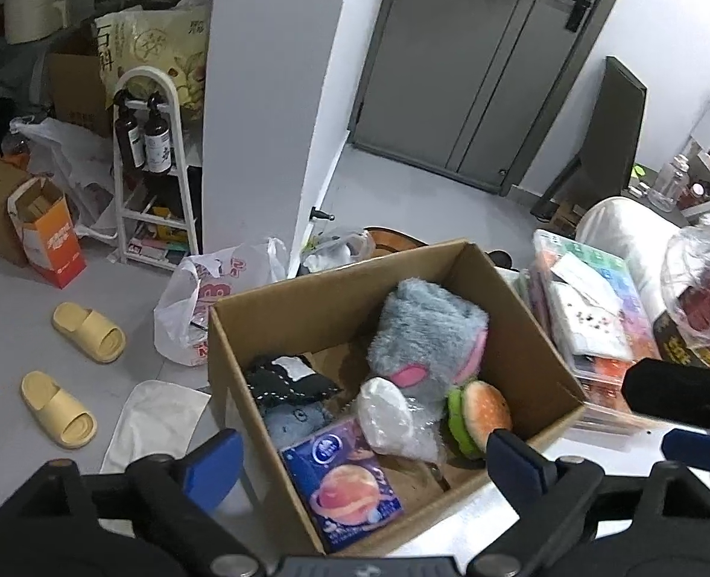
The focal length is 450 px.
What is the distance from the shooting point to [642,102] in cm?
110.8

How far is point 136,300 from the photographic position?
115.1cm

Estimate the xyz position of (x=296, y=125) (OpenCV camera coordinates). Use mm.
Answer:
(-121, -339, 883)

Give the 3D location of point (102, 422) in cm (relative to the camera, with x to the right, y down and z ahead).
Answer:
(-60.5, 30.6, 91.1)

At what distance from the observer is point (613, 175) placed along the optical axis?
1.351 meters

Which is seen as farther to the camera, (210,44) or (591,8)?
(591,8)

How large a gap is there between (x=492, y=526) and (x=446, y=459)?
6.6 cm

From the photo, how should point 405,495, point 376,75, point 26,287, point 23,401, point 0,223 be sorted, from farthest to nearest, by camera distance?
point 376,75 → point 26,287 → point 0,223 → point 23,401 → point 405,495

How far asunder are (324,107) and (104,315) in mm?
751

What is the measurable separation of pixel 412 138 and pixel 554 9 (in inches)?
32.67

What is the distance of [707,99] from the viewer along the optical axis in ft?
4.345

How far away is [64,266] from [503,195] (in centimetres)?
174.8

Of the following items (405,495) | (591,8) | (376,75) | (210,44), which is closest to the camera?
(405,495)

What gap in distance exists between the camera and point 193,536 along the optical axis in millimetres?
62

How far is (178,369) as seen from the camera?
105.1 centimetres

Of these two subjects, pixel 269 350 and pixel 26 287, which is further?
pixel 26 287

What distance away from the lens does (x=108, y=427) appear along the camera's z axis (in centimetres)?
91.0

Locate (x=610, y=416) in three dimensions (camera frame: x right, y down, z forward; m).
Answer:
(0.228, 0.110, 0.343)

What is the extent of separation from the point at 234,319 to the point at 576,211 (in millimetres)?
1690

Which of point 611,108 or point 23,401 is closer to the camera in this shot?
point 23,401

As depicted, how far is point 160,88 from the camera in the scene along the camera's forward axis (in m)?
0.816

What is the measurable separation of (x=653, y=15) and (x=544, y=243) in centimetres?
155.2

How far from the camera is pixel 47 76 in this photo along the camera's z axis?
1.148m
